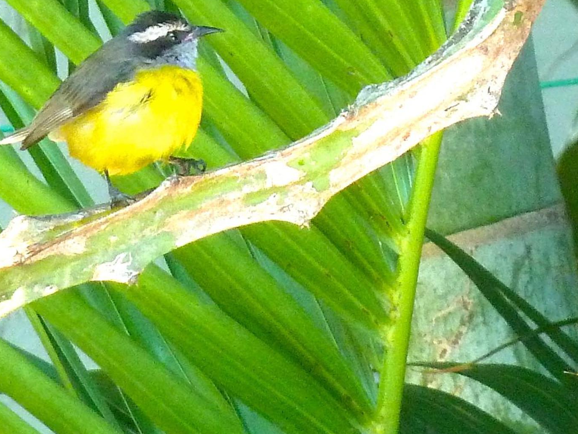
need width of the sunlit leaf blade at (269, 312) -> roughly 2.1 centimeters
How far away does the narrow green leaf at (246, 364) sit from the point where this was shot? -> roughly 57.3 centimeters
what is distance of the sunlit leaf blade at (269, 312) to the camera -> roughly 59.0 centimeters
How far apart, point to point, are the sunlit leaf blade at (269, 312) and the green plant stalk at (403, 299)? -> roughly 5.9 centimeters
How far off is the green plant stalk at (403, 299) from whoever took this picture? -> roughly 60.7 centimeters
